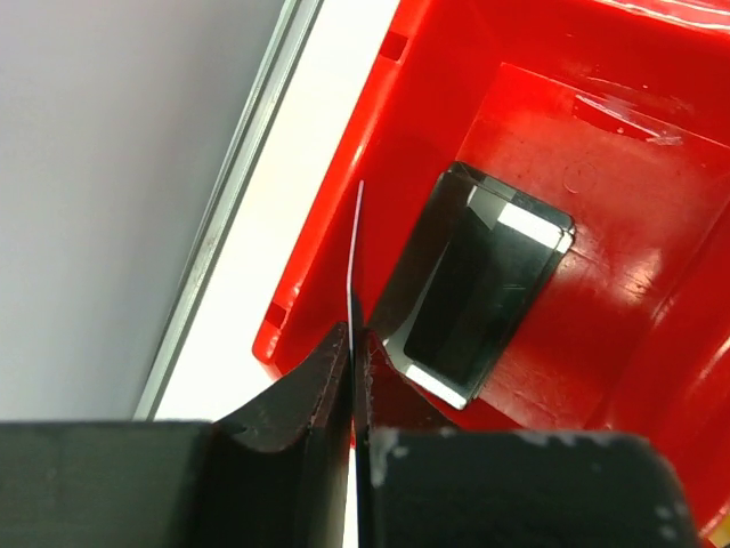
distance from the spot at pixel <207, 223> to the dark glossy rectangle at <479, 284> is roughly 6.3 inches
The estimated depth of the dark glossy rectangle at <479, 284> from the camera is 7.8 inches.
From the viewpoint of this photo, the thin credit card at <356, 225> is 6.3 inches away.
The red tray at <690, 343> appears at a camera distance of 5.2 inches.
The Euclidean distance from the red tray at <690, 343> to the thin credit card at <356, 225> measures 4.0 inches.
